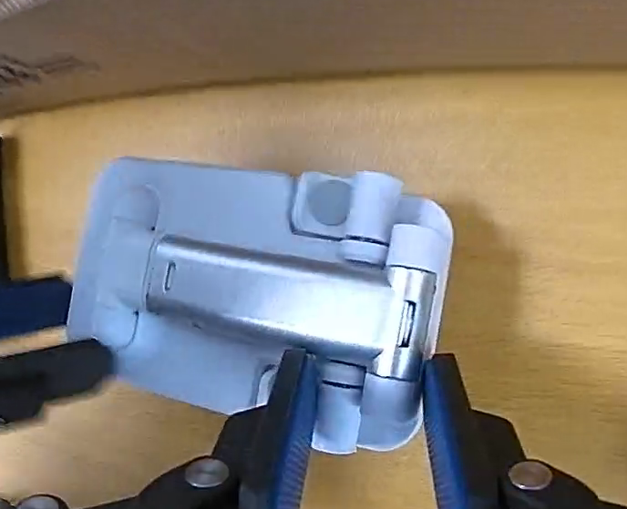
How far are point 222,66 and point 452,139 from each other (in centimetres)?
7.9

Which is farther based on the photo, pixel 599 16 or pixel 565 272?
pixel 565 272

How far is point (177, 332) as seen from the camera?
142mm

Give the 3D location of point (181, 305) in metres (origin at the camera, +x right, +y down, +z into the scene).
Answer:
(-0.032, 0.013, 0.134)

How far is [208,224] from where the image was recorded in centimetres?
14.0

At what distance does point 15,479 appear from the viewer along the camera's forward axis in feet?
0.865

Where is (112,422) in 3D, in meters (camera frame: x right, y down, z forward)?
(-0.089, 0.074, 0.227)

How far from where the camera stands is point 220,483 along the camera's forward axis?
7.5 centimetres

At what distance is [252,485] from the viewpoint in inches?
2.95

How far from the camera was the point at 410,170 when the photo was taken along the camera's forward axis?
0.564ft

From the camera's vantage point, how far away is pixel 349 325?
120 mm

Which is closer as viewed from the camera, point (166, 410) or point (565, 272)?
point (565, 272)

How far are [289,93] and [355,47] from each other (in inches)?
1.76

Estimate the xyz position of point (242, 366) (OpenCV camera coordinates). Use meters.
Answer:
(-0.018, 0.028, 0.136)

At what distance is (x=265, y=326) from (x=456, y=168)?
0.262 feet

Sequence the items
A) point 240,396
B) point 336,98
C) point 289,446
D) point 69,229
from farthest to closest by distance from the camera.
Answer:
point 69,229 → point 336,98 → point 240,396 → point 289,446

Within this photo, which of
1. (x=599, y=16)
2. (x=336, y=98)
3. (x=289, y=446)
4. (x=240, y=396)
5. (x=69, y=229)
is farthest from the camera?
(x=69, y=229)

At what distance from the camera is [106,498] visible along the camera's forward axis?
231mm

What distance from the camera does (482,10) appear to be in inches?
4.63

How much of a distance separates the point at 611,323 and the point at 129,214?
140mm

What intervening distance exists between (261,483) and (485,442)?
0.036 m

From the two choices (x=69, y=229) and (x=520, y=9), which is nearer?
(x=520, y=9)
